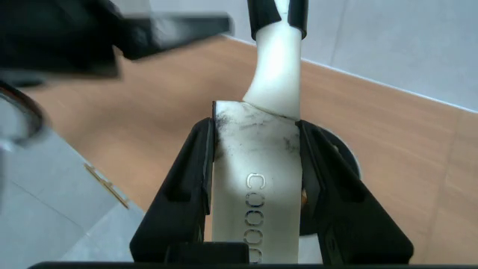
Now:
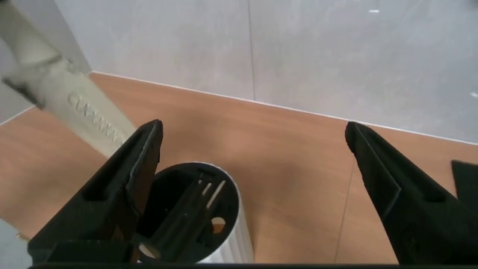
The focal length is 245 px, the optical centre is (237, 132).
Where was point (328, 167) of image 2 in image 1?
[417, 153]
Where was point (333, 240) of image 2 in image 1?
[420, 234]
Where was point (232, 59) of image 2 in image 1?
[316, 15]
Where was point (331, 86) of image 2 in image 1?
[435, 59]
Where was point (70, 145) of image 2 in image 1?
[133, 87]
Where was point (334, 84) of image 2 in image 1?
[438, 58]
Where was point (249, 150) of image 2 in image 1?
[322, 119]
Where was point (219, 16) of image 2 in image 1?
out of view
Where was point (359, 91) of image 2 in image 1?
[472, 70]
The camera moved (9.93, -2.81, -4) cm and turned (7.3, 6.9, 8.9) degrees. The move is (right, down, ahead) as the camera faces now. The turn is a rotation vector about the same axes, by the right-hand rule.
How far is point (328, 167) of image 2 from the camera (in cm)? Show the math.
Match in image 1: (417, 153)
Lens distortion: small
Corrected for the turn = (417, 153) rotated by (-7.3, -6.9, -8.9) degrees = (380, 158)
Parallax in x = 380 - 328 = 52 px
Pixels from centre = 380 - 237 = 143 px
Depth = (focal length × move right - pixels from centre × move ahead) / parallax = (245 × 9.93 - 143 × (-4)) / 52 = (2432.85 - (-572)) / 52 = 3004.85 / 52 = 57.8 cm
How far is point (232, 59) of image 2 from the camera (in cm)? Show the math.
Match in image 1: (316, 15)
Lens distortion: small
Corrected for the turn = (316, 15) rotated by (-7.3, -6.9, -8.9) degrees = (266, 46)
Parallax in x = 266 - 232 = 34 px
Pixels from centre = 266 - 237 = 29 px
Depth = (focal length × move right - pixels from centre × move ahead) / parallax = (245 × 9.93 - 29 × (-4)) / 34 = (2432.85 - (-116)) / 34 = 2548.85 / 34 = 75.0 cm
